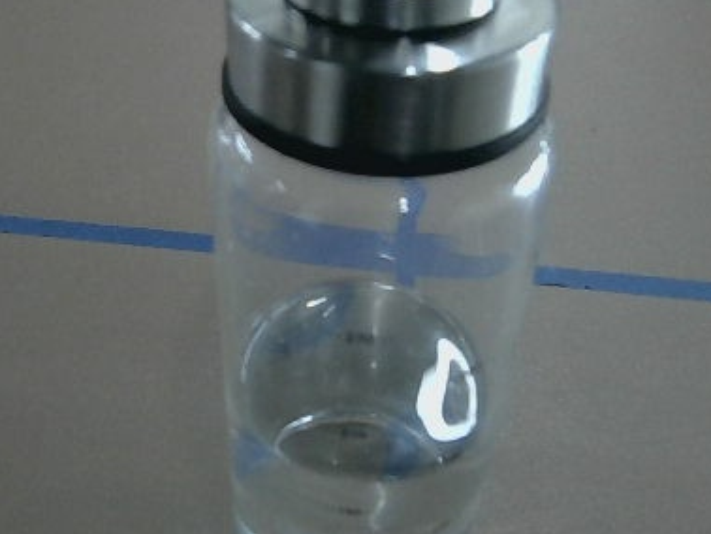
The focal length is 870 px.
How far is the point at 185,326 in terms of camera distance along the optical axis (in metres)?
0.302

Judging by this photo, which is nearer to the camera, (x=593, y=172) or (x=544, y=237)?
(x=544, y=237)

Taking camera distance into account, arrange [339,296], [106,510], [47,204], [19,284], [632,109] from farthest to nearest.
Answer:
[632,109] > [47,204] > [19,284] > [106,510] > [339,296]

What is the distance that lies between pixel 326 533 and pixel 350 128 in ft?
0.310

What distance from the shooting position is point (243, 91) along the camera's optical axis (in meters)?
0.128

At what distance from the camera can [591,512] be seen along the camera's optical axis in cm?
26.1

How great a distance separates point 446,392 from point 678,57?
1.182 ft

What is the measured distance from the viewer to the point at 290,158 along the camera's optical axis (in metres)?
0.128

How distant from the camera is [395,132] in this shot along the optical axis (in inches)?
4.81

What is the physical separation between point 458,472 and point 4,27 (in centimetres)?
38.2

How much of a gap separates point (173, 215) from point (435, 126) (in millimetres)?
238

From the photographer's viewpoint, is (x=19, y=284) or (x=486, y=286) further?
(x=19, y=284)

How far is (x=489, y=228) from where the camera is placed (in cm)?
14.4

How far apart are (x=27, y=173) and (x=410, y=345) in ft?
0.862

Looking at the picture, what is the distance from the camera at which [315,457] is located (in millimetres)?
167

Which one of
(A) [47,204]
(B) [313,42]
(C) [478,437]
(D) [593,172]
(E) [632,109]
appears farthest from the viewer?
(E) [632,109]

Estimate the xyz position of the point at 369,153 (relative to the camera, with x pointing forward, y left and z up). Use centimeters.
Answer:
(12.4, -0.2, 1.6)

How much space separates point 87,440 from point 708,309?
0.725ft

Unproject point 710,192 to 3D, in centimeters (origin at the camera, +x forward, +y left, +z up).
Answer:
(37.7, -14.8, 3.1)

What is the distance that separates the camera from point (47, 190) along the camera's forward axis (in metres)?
0.352

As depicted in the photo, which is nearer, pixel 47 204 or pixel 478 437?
pixel 478 437

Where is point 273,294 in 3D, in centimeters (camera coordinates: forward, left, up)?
(14.7, 1.4, -0.5)

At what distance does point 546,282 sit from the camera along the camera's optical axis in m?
0.329
